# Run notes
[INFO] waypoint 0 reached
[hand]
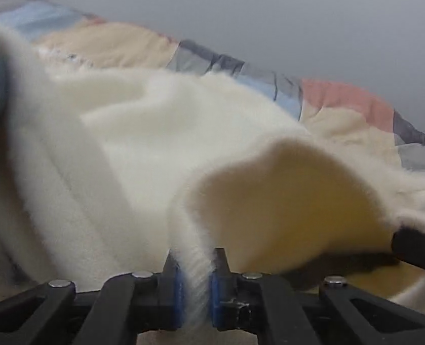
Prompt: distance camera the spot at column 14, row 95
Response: 154 millimetres.

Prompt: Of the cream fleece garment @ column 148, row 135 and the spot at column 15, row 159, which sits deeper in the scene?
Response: The cream fleece garment @ column 148, row 135.

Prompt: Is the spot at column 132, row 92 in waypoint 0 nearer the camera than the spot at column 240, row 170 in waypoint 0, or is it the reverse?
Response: The spot at column 240, row 170 in waypoint 0.

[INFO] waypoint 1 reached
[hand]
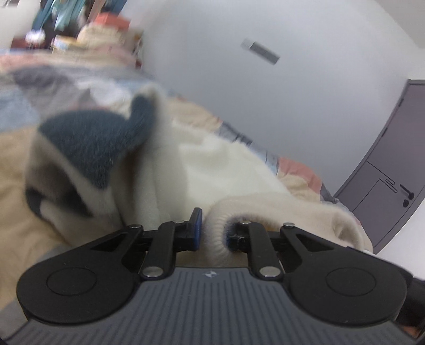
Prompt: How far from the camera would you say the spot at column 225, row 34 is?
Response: 1493 millimetres.

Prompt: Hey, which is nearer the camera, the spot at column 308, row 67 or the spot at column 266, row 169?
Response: The spot at column 266, row 169.

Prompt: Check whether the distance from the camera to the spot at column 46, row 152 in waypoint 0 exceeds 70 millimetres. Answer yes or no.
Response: Yes.

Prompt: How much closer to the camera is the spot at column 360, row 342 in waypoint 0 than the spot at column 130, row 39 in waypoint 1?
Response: 1527 millimetres.

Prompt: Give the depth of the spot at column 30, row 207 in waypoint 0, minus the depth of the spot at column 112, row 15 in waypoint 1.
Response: -1132 millimetres.

